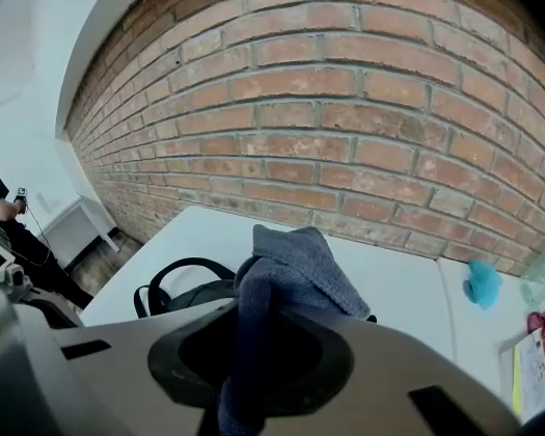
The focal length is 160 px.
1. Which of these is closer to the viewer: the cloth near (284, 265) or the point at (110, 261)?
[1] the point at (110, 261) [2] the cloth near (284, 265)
2
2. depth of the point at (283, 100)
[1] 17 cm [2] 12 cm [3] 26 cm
3
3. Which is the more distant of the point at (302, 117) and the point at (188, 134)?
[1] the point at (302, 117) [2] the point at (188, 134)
2
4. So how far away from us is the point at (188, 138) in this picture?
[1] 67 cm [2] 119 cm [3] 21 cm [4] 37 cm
4
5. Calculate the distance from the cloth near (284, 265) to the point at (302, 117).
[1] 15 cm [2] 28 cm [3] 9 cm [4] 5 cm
2
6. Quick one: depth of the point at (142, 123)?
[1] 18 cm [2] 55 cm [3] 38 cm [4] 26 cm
3
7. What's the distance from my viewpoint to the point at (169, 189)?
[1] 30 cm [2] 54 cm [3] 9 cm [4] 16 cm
2
